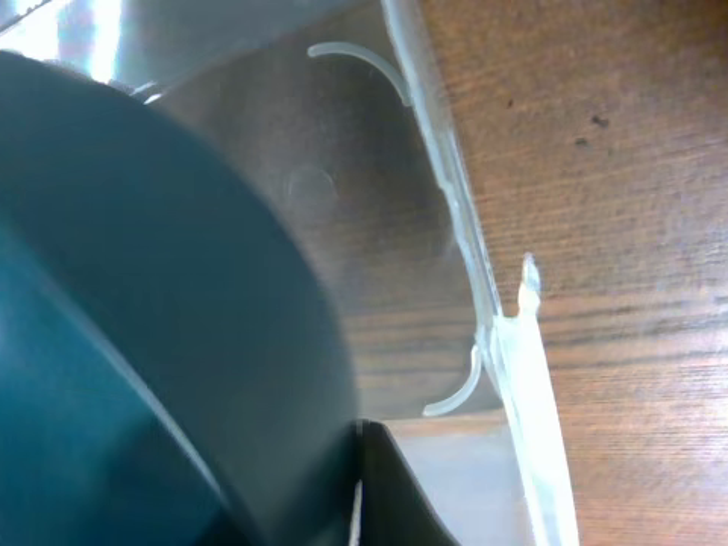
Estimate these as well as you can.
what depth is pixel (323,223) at roughly 0.189 metres
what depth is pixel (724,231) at roughly 0.158 metres
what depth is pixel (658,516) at roughly 0.202 metres
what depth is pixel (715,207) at roughly 0.156 metres
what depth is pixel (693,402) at roughly 0.181 metres
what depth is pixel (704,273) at roughly 0.164 metres
